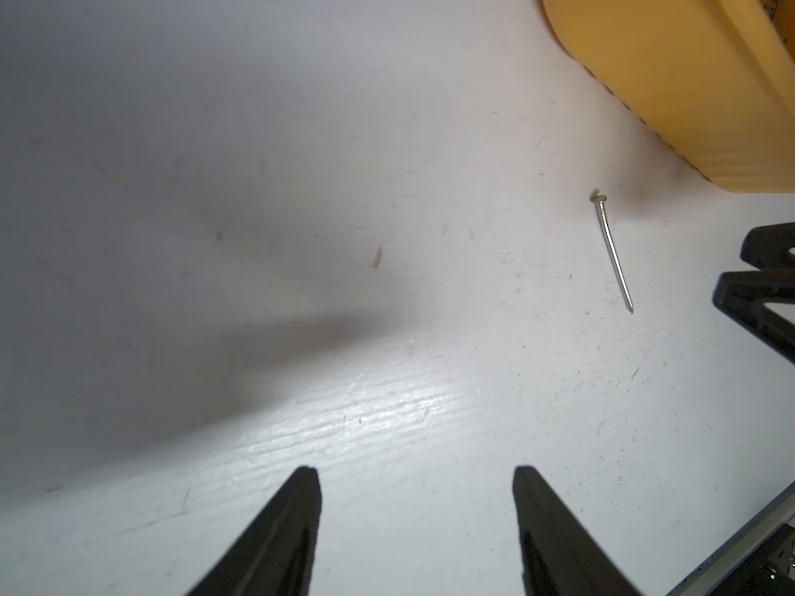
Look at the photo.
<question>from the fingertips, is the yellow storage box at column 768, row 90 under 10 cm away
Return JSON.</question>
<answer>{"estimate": false}</answer>
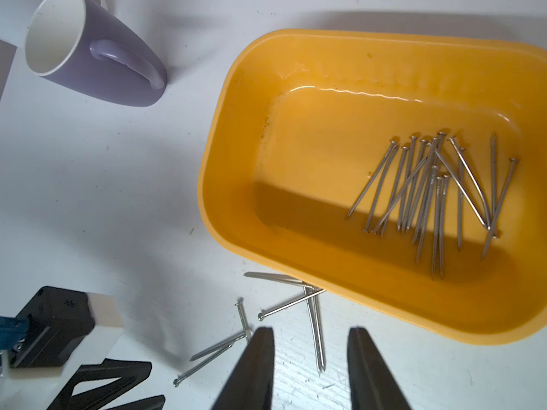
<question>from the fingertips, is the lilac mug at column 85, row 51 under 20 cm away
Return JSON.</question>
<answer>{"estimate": false}</answer>
